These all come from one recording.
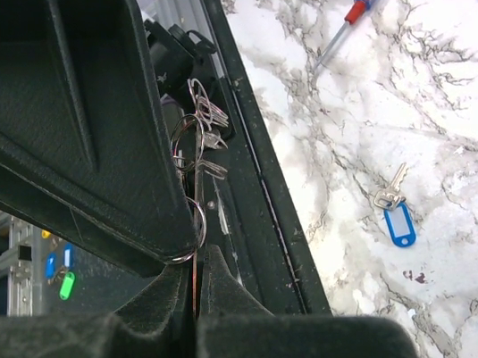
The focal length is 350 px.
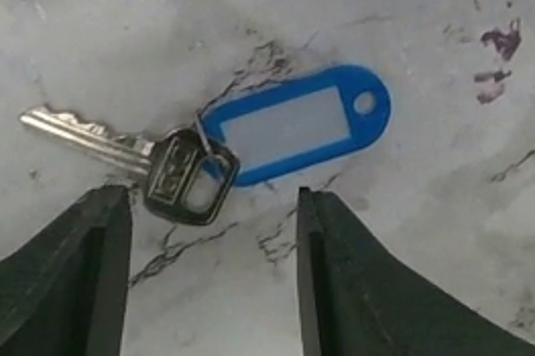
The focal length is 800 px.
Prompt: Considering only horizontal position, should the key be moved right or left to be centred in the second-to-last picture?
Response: left

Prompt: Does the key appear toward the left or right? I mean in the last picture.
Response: left

